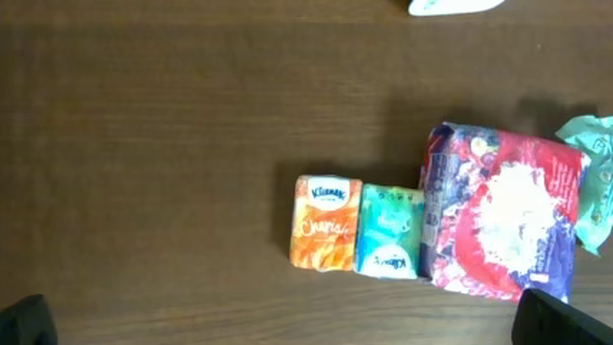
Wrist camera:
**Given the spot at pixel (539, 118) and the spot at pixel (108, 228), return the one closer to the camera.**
the spot at pixel (108, 228)

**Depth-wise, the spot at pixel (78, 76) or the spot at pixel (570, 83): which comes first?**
the spot at pixel (78, 76)

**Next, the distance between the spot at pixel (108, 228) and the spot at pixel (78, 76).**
0.130 metres

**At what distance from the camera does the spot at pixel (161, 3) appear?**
0.391 metres

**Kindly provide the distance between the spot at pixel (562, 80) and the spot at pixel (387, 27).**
0.177 metres

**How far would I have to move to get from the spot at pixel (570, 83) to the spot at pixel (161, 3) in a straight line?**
0.387 metres

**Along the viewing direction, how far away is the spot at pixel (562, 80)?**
0.447 metres

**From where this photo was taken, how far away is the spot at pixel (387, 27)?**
0.421 metres

